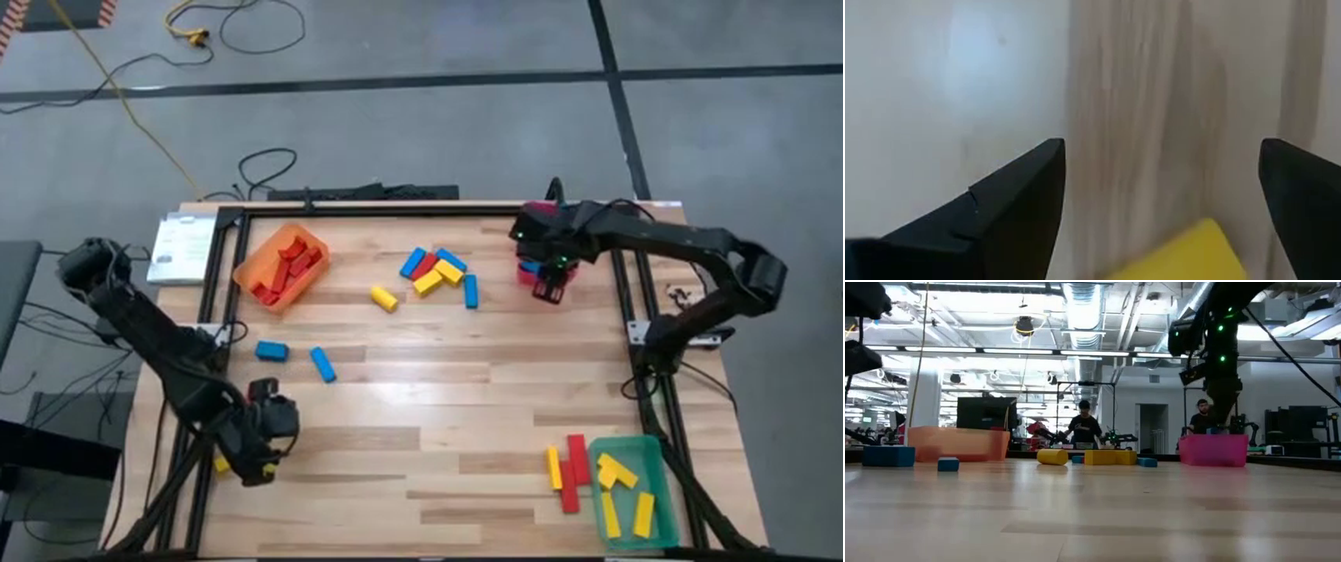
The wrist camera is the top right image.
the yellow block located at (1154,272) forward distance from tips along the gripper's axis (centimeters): 2.4
